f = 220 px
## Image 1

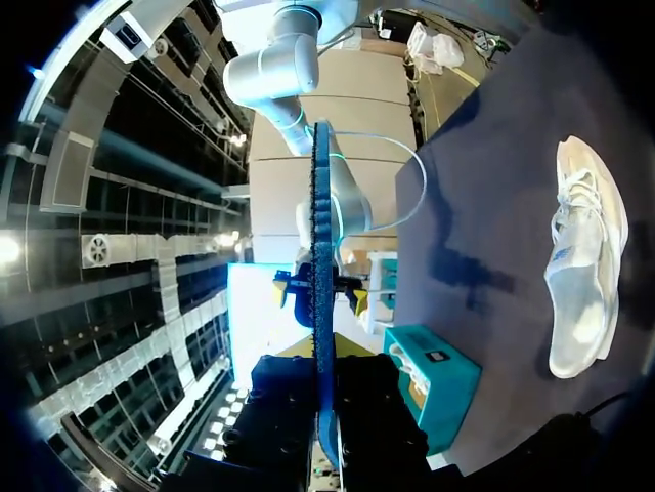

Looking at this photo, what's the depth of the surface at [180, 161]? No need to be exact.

4.2 metres

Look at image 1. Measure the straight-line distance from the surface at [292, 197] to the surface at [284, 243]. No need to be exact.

0.5 metres

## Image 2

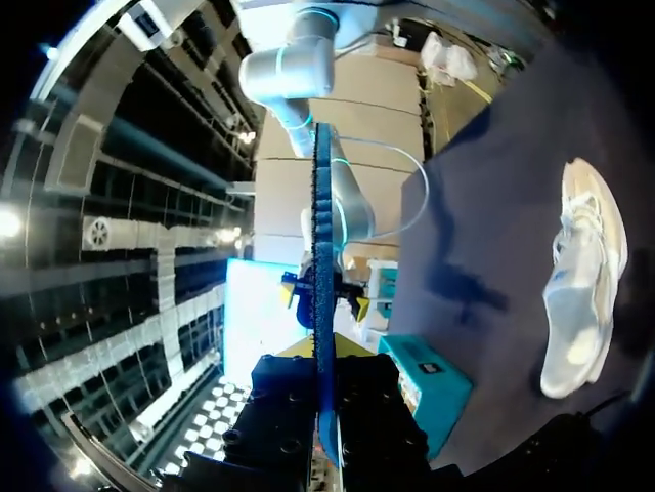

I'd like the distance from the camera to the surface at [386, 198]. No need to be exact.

2.2 metres

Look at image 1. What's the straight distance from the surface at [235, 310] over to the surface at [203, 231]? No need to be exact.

5.0 metres

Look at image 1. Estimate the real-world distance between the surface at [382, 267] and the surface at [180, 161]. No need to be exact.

5.3 metres

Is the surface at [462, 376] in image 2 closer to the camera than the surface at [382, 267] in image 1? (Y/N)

Y

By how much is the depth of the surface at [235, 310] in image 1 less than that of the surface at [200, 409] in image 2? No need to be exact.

3.3 metres

